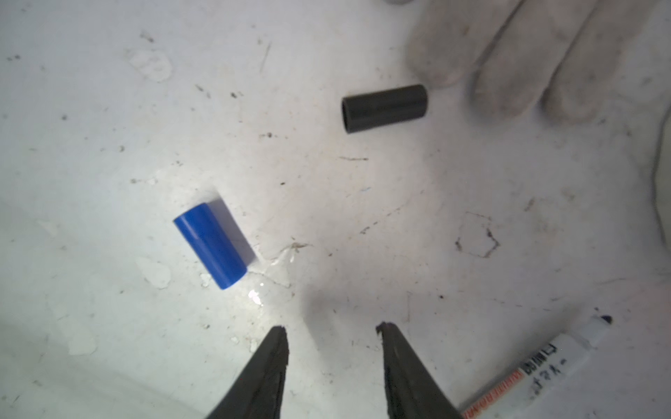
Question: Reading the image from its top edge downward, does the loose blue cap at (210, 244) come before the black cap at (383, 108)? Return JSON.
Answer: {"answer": "no"}

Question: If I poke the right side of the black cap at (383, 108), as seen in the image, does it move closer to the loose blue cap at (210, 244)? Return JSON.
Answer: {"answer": "yes"}

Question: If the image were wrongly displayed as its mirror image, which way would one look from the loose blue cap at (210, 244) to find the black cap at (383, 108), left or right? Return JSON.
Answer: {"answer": "left"}

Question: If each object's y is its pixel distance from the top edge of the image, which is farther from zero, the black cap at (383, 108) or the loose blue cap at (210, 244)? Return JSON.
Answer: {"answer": "the loose blue cap"}

